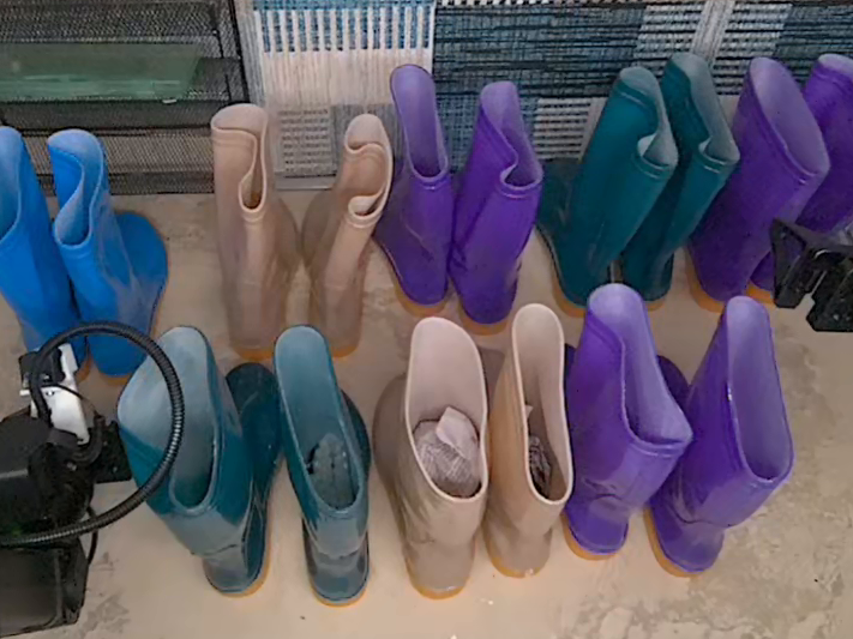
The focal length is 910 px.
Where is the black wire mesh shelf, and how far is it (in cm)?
(131, 37), 109.6 cm
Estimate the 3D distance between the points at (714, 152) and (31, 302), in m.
0.683
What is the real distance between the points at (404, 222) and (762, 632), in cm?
52.7
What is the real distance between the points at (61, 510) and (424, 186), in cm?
43.5
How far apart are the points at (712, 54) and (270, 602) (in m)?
0.830
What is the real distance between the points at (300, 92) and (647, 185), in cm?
47.0
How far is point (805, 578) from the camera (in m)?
0.889
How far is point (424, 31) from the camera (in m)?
1.102
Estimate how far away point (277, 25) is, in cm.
109.2
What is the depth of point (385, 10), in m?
1.074
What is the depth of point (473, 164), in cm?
96.0
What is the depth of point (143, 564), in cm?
89.8
